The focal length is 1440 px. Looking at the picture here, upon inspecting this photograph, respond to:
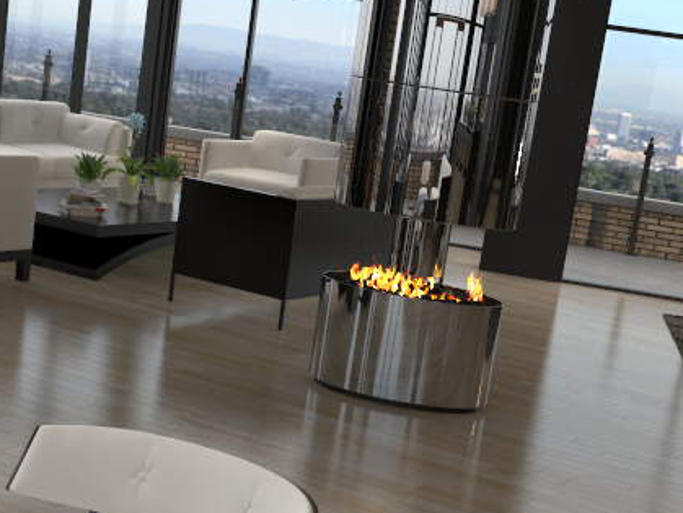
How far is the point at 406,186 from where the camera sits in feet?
21.8

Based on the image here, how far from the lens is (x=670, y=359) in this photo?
903cm

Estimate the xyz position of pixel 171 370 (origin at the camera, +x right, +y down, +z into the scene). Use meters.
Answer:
(-0.81, 0.55, 6.86)

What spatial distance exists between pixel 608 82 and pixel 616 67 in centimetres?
13

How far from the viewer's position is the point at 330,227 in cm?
843

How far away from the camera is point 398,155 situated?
664cm

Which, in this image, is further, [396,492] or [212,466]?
[396,492]

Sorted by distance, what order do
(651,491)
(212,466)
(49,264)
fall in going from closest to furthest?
(212,466) < (651,491) < (49,264)

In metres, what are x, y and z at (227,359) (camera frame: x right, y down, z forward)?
(-0.58, 0.52, 7.27)

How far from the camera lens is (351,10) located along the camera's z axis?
12.9m

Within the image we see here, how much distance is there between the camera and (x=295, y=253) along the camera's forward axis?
8.15 m

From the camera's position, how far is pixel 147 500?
3.32 m

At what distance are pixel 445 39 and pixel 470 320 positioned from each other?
128cm

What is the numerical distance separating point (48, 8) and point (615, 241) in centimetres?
498

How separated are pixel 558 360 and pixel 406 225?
80.4 inches

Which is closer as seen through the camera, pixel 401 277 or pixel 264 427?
pixel 264 427

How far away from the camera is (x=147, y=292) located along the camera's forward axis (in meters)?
8.75

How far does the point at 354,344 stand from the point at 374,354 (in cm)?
11

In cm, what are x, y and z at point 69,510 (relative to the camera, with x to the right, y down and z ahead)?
(-91, 85, 471)

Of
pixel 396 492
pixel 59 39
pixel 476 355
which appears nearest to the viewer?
pixel 396 492

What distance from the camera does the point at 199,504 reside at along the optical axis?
3265 mm

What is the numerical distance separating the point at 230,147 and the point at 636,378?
182 inches
